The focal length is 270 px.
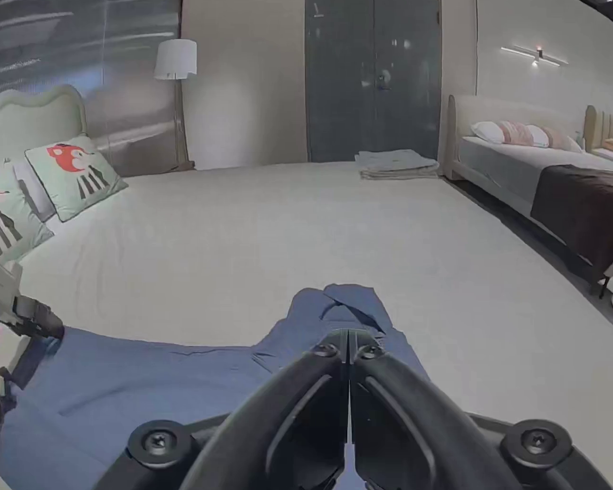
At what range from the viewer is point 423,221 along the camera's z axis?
1.973ft

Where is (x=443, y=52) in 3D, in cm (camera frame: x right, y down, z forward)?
(136.7, -201.3, 206.4)

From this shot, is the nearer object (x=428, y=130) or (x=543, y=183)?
(x=543, y=183)

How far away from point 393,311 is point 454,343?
0.098 m

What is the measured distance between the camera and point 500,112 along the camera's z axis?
2076mm

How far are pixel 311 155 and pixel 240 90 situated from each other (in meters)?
1.036

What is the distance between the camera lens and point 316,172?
3.489ft

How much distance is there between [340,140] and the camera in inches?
104.26

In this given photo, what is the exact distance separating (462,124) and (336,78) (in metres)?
1.379

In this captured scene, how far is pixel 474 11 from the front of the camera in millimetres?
1753

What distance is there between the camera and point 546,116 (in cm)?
200.9

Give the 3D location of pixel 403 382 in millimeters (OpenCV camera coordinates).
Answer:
(28, 44, 73)

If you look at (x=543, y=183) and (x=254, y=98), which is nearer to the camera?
(x=543, y=183)

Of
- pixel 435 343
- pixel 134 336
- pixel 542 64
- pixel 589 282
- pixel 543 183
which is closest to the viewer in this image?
pixel 435 343

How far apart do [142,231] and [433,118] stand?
2840mm

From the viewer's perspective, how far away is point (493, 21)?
174.8 centimetres

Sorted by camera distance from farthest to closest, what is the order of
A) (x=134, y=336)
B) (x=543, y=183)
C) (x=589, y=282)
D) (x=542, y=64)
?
(x=542, y=64) > (x=543, y=183) > (x=589, y=282) > (x=134, y=336)

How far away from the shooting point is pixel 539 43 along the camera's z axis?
67.93 inches

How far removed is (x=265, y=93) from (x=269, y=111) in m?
0.198

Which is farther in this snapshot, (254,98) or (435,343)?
(254,98)

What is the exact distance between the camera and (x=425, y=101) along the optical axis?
2.361 m

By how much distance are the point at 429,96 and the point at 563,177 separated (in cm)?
181.5

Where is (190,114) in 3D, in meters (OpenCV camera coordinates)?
(-1.324, -1.365, 2.575)
